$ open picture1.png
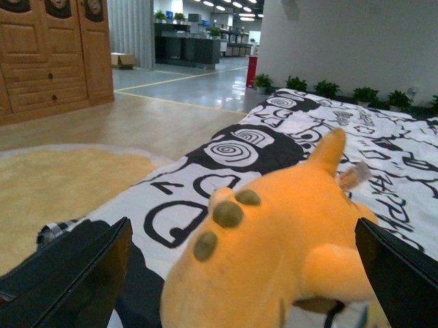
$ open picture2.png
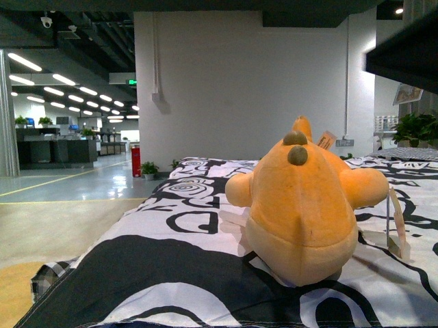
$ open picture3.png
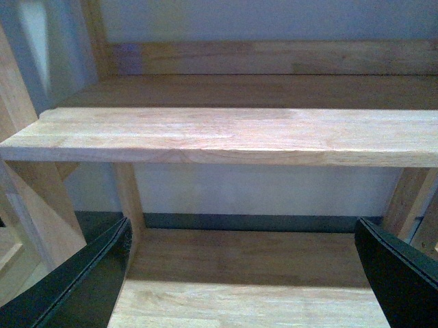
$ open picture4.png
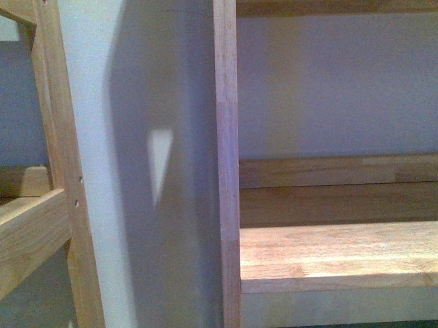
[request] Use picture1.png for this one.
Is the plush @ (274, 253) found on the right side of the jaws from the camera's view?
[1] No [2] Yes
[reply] 2
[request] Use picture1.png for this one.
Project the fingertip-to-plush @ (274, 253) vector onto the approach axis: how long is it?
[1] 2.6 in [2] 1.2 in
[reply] 1
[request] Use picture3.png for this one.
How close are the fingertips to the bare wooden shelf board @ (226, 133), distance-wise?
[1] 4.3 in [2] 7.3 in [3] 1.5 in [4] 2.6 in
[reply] 2
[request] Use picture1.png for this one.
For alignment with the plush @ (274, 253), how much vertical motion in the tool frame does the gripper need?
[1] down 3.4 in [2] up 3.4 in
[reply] 1
